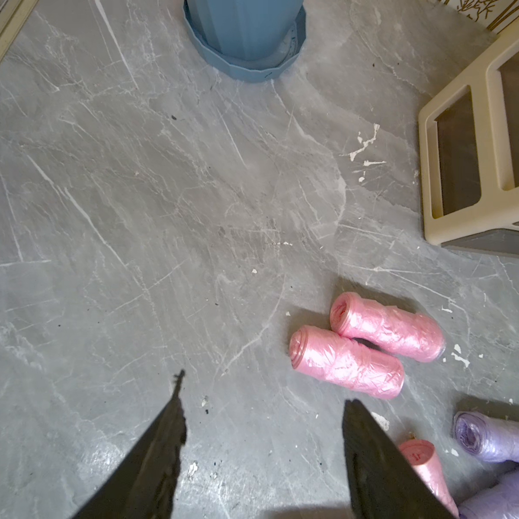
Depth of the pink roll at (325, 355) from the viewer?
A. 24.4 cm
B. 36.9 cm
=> A.
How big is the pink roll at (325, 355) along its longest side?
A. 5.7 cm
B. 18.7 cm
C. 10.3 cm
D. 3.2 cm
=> C.
